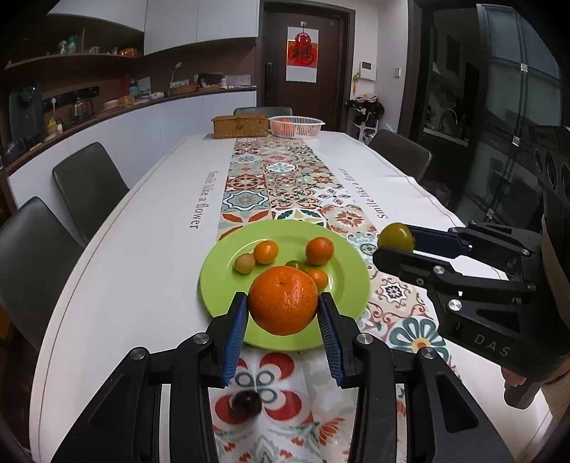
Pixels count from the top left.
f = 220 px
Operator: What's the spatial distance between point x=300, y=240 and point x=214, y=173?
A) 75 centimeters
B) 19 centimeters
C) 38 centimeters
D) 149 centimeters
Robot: C)
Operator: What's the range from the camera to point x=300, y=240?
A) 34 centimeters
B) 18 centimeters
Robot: A)
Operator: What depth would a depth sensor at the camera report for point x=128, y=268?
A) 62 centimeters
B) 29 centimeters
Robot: B)
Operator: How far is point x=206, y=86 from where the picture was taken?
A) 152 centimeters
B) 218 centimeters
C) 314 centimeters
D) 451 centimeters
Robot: A)
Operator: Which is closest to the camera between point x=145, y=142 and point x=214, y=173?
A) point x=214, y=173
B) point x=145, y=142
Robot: A)
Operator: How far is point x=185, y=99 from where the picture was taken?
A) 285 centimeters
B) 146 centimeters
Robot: B)
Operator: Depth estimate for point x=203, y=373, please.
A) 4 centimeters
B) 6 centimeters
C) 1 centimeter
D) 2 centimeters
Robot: B)
